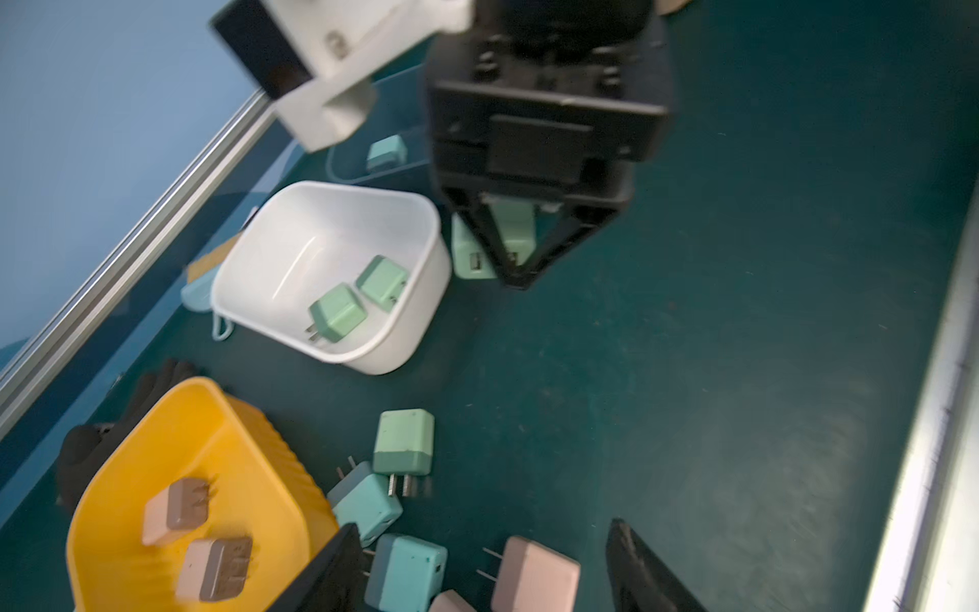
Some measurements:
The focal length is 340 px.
the white plastic tub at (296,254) left or right of hand - left
distance camera to the white plastic tub - 16.3 in
